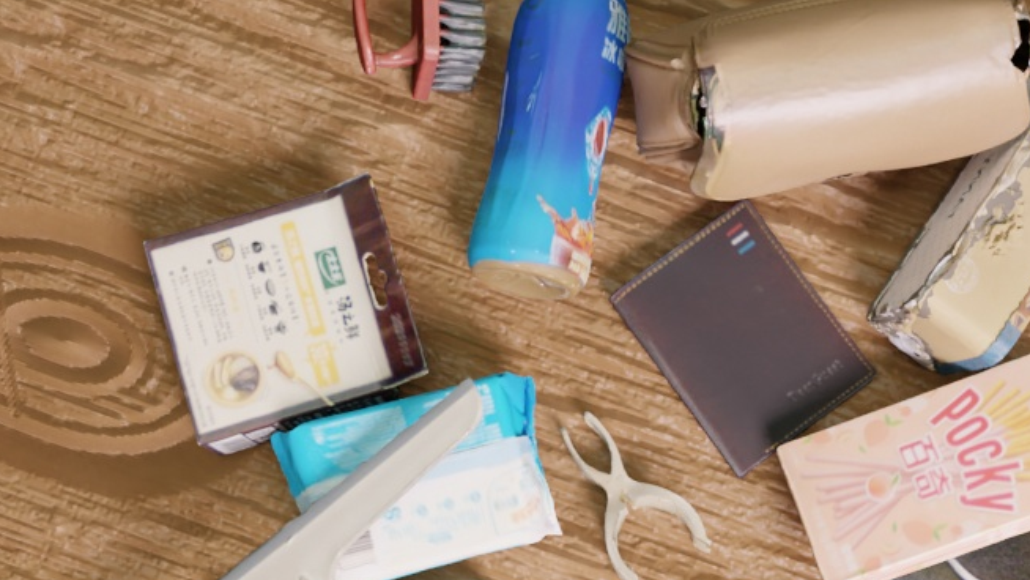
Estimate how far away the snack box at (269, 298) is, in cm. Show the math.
Opposite edges: (173, 352), (402, 281)
Actual size ≈ 12.6 cm
Size in the image = √((402 − 173)² + (352 − 281)²) = 240 px
Focal length ≈ 1450 px
Depth = focal length × actual size ÷ size in the image = 1450 × 12.6 ÷ 240 = 76.1 cm
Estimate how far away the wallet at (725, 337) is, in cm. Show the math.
Opposite edges: (674, 247), (808, 429)
Actual size ≈ 12.3 cm
Size in the image = √((808 − 674)² + (429 − 247)²) = 226 px
Depth = focal length × actual size ÷ size in the image = 1450 × 12.3 ÷ 226 = 78.9 cm
